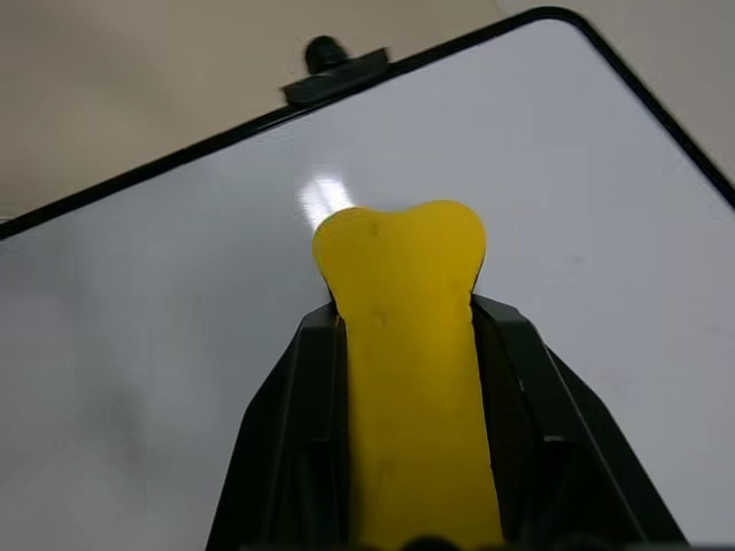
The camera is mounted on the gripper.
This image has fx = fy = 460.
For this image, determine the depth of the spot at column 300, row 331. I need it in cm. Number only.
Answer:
8.3
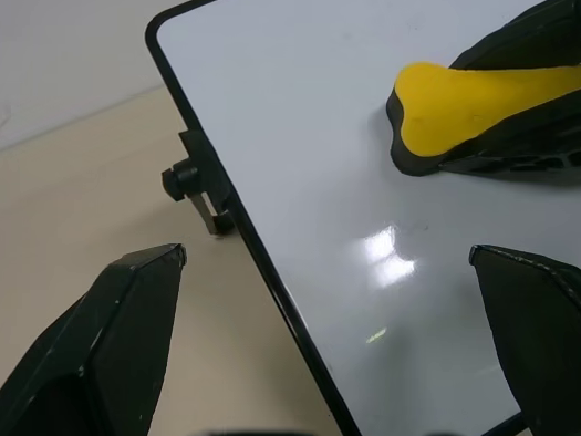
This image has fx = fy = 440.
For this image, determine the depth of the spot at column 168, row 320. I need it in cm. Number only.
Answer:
9.1
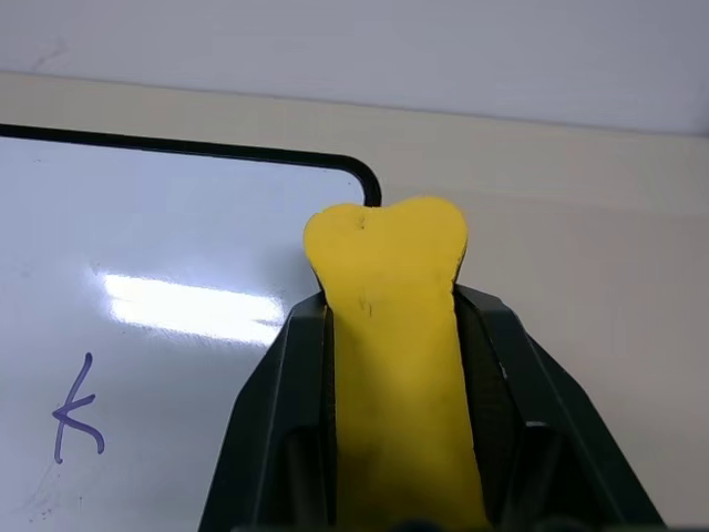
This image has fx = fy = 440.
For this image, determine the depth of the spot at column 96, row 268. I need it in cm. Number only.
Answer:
12.0
